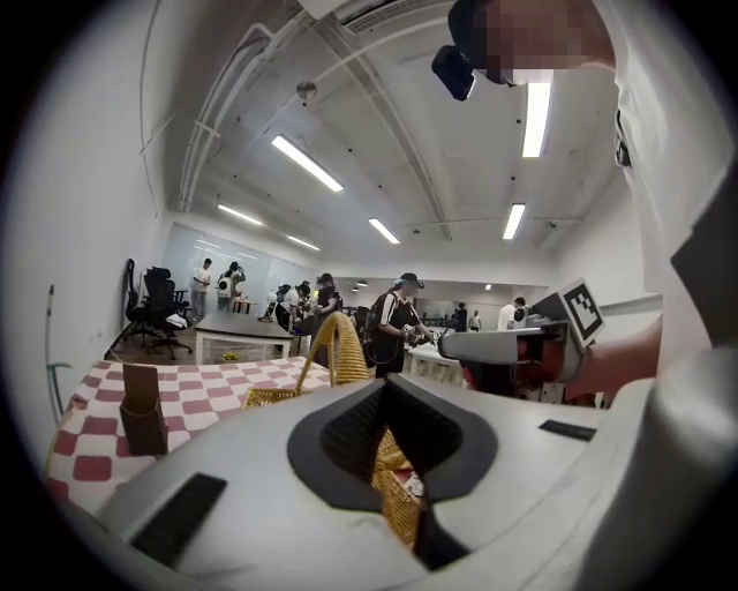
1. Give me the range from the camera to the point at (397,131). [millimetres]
1755 millimetres
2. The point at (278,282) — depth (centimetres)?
506.6 centimetres
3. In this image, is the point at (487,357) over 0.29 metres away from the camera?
No
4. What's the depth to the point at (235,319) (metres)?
1.495 metres
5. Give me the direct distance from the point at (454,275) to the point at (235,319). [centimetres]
474.6 centimetres
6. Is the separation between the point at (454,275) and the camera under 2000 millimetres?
No
